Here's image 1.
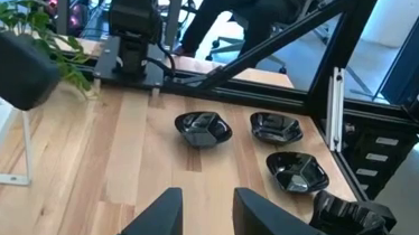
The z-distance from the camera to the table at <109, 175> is 46 centimeters.
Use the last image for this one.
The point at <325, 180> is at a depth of 52 centimeters.
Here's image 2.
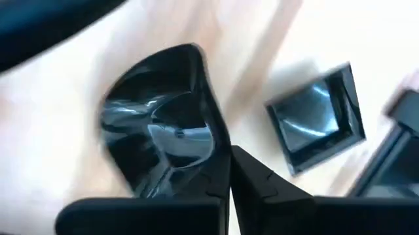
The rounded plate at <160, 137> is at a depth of 12 centimeters.
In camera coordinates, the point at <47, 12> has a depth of 12 centimeters.
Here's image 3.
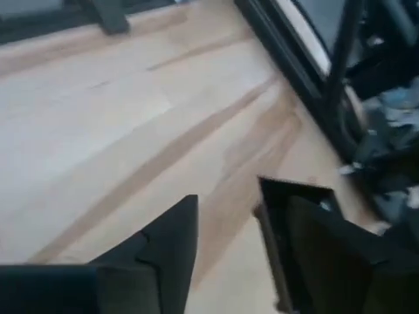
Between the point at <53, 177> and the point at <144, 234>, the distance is 15 centimeters.
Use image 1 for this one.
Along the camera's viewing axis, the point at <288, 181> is 50 centimeters out.
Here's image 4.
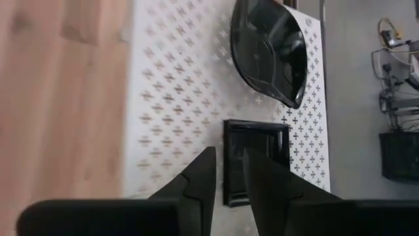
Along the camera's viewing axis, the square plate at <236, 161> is 17 centimeters out.
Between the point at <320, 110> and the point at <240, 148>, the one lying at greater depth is the point at <320, 110>.
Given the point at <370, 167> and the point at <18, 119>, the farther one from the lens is the point at <370, 167>.
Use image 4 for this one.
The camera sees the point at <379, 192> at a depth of 209 centimeters.
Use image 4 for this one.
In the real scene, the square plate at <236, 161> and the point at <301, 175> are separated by 9 centimeters, point to point.
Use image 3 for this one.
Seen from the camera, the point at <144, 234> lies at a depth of 7 centimeters.
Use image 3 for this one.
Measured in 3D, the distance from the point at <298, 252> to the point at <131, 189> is 16 centimeters.
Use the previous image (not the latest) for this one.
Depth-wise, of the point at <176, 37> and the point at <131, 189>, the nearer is the point at <131, 189>.
